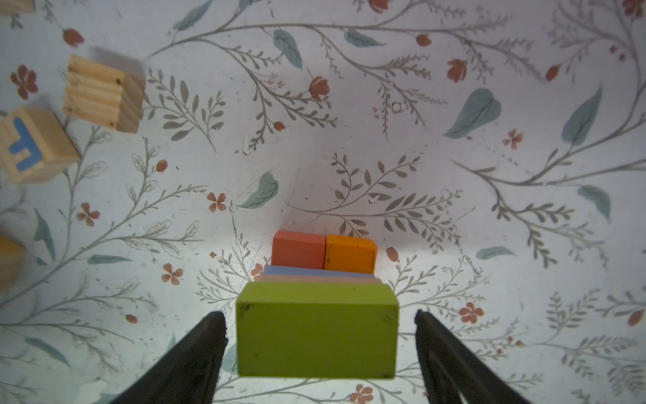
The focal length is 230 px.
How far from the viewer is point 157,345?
152 millimetres

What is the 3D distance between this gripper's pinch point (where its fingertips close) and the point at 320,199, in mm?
65

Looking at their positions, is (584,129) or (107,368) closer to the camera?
(584,129)

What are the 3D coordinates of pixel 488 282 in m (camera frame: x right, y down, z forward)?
(0.105, 0.050, 0.141)

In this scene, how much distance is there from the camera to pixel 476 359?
0.222ft

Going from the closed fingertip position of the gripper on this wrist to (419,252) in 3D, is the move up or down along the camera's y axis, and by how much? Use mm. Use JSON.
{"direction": "up", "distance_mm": 18}

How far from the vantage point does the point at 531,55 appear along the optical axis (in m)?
0.124

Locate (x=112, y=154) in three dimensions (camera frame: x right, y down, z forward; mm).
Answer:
(-127, -24, 137)

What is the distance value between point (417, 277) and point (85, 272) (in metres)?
0.214

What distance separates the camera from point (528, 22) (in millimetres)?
122

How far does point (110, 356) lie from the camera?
154 mm

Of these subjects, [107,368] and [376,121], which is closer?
[376,121]

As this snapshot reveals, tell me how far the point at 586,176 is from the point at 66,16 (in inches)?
12.30

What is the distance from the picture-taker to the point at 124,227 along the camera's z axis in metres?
0.142

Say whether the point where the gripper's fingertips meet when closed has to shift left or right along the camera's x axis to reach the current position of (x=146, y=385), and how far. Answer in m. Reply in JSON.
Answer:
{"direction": "left", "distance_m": 0.044}

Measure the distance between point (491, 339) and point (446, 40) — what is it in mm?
173

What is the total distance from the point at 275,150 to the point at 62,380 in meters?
0.213

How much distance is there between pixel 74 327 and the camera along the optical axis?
15.2cm

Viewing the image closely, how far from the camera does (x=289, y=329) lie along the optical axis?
0.082 metres

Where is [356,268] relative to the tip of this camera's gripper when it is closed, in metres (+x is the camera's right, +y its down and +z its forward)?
(0.021, -0.013, 0.032)

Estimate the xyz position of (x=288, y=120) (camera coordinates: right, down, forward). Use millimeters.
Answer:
(-19, -42, 132)

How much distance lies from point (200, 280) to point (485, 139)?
0.630 feet

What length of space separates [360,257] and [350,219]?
0.023m

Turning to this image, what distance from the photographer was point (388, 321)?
0.270 ft
